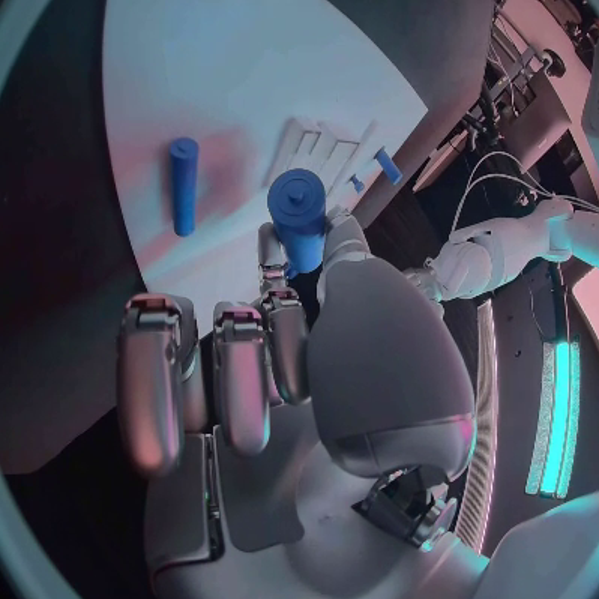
Query: Nearer to camera: the surface at (276, 96), or the surface at (436, 270)?
Result: The surface at (276, 96)
Query: Nearer to camera: the surface at (313, 111), or the surface at (251, 108)?
Result: The surface at (251, 108)
Query: Nearer to camera: the loose blue peg at (183, 185), or the surface at (479, 350)?
Result: The loose blue peg at (183, 185)
